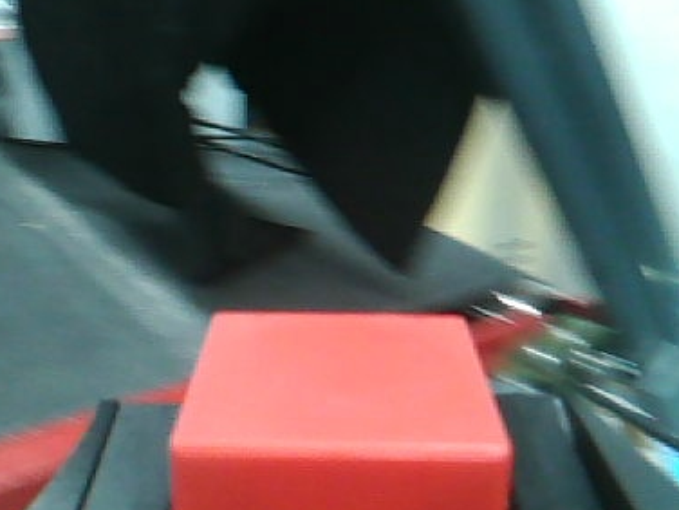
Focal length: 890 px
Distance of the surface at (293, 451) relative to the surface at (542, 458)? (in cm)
about 3.3 centimeters
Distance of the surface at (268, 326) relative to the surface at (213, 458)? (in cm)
about 2.5 centimeters
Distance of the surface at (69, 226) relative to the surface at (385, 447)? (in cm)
about 85.3 centimeters
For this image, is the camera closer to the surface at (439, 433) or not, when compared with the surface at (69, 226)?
yes
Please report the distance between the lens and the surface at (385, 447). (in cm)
about 8.2 centimeters
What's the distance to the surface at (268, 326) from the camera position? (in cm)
about 10.5 centimeters
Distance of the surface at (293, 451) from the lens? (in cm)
about 8.2 centimeters
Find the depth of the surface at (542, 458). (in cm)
about 10.0 centimeters
